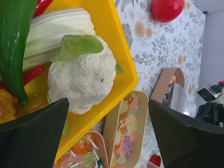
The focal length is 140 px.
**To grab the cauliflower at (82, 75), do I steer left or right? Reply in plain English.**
Left, judging by the image.

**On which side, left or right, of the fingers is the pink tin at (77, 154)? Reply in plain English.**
The pink tin at (77, 154)? left.

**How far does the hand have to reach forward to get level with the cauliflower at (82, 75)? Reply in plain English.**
30 mm in the pointing direction.

